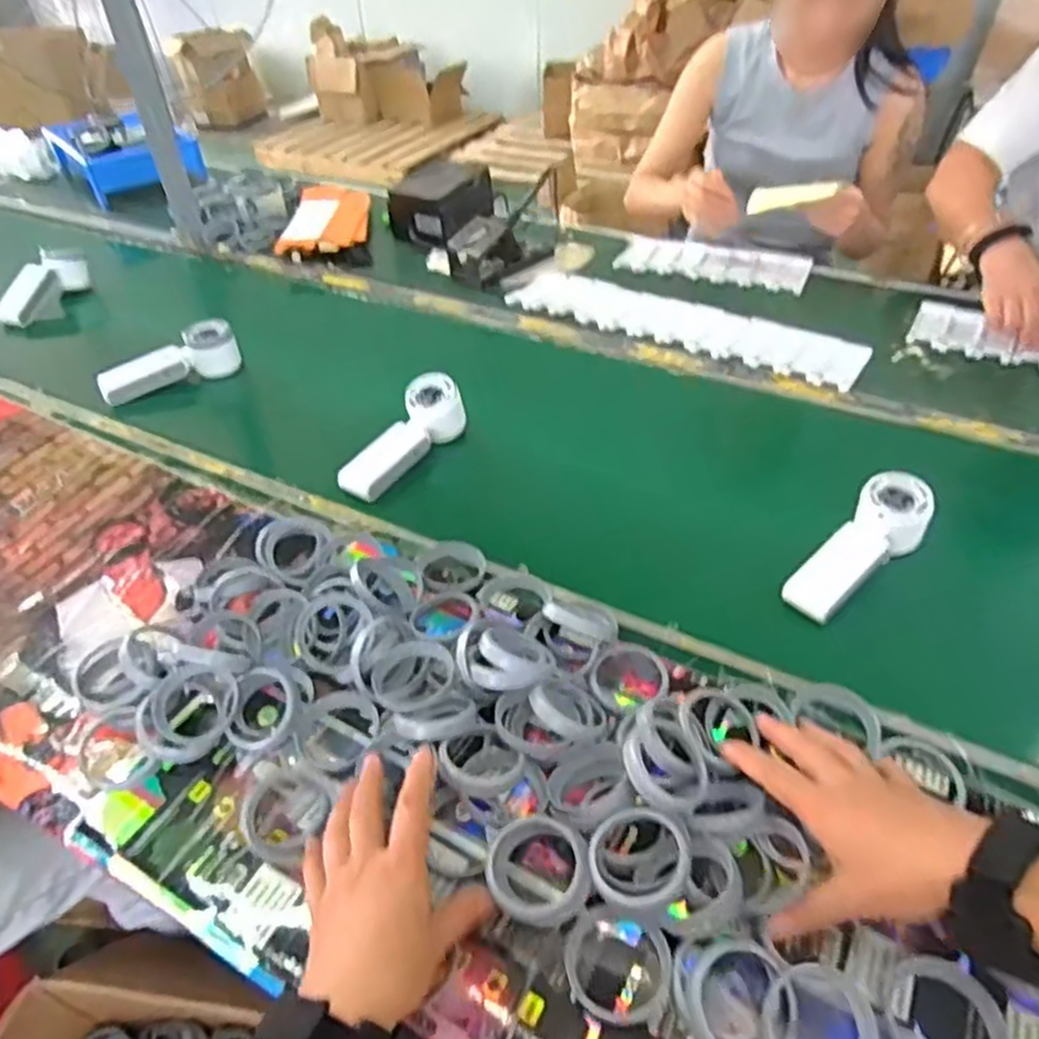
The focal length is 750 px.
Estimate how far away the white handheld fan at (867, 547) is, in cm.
66.5
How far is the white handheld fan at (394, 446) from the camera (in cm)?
80.7
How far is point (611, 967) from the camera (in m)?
0.425
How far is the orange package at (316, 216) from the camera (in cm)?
126.1
